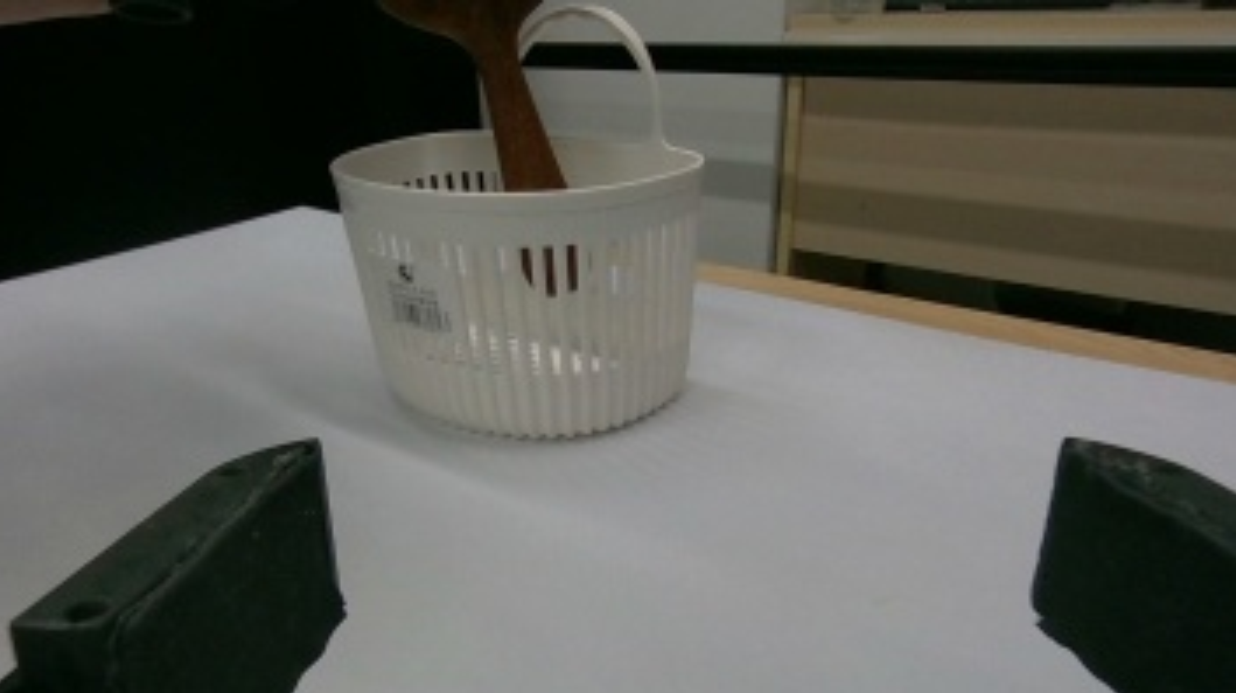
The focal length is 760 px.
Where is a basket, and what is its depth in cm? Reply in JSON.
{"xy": [523, 285], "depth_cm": 28.2}
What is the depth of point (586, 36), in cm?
151.1
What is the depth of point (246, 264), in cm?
54.1
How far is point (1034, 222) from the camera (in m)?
1.276
